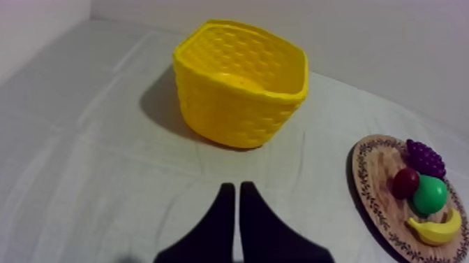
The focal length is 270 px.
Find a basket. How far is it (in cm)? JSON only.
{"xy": [241, 68], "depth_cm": 54.1}
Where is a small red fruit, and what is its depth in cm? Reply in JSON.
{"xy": [406, 182], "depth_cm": 39.4}
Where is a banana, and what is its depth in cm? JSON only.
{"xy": [437, 233], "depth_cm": 32.5}
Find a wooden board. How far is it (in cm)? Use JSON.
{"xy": [380, 151], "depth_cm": 49.1}
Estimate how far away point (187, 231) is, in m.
0.28
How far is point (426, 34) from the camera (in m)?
0.58
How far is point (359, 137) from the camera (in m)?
0.53
